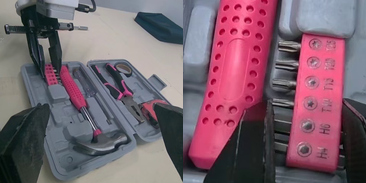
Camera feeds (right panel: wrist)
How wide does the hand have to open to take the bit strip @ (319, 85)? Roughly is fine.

Around 16 mm.

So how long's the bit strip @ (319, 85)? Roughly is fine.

Around 48 mm.

